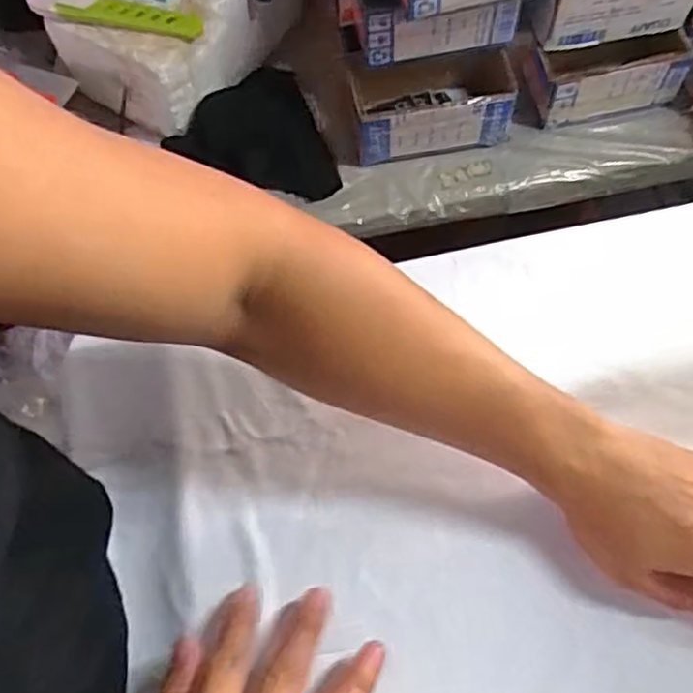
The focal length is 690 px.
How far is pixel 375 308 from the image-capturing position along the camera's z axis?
1.109 feet

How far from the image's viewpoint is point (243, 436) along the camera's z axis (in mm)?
469

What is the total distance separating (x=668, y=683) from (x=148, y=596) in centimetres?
30.8

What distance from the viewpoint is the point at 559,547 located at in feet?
1.40

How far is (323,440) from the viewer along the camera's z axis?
1.529 feet

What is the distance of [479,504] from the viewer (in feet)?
1.44

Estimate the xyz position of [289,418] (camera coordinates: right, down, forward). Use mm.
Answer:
(-36, 47, 471)

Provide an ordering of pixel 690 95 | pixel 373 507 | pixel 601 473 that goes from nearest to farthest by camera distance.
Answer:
pixel 601 473 → pixel 373 507 → pixel 690 95

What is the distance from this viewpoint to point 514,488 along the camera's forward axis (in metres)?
0.44

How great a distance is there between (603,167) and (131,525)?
553 millimetres

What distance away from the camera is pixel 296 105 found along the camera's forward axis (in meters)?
0.72

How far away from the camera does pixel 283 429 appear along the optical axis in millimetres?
470

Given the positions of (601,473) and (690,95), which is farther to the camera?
(690,95)

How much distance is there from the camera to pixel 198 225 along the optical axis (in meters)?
0.29

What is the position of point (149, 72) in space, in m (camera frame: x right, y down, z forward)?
(-0.178, -0.250, 0.623)

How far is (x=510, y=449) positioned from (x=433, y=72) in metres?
0.47

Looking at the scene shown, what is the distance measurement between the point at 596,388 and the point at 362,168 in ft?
1.15

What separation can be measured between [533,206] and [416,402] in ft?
1.33

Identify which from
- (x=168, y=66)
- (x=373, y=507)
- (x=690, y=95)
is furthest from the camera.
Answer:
(x=690, y=95)

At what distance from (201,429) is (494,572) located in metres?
0.21

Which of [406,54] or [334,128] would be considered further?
[334,128]

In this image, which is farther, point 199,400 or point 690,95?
point 690,95

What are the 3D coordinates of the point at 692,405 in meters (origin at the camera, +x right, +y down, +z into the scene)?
(0.236, 0.040, 0.459)
